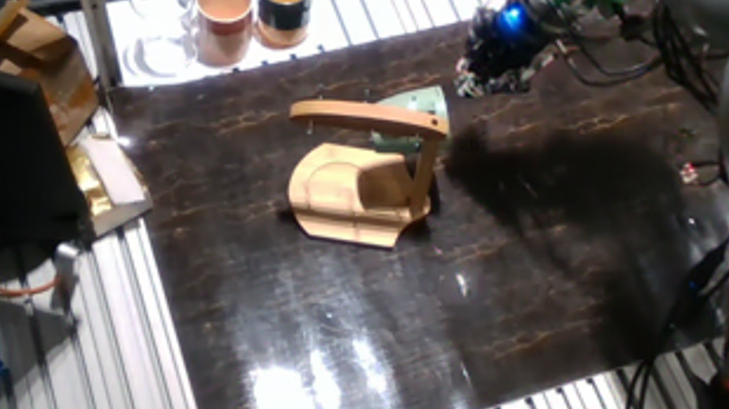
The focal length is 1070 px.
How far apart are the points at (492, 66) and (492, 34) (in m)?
0.041
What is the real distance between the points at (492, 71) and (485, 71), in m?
0.010
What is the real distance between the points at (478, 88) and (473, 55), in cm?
4.3
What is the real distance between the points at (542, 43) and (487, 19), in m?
0.101
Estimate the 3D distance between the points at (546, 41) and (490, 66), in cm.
8.6
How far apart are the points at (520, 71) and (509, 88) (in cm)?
2.5
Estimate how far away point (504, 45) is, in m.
1.334
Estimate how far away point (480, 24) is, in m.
1.369
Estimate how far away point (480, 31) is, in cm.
137.4
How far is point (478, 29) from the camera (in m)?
1.370
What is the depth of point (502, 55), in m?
1.326
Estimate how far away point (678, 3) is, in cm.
100.1
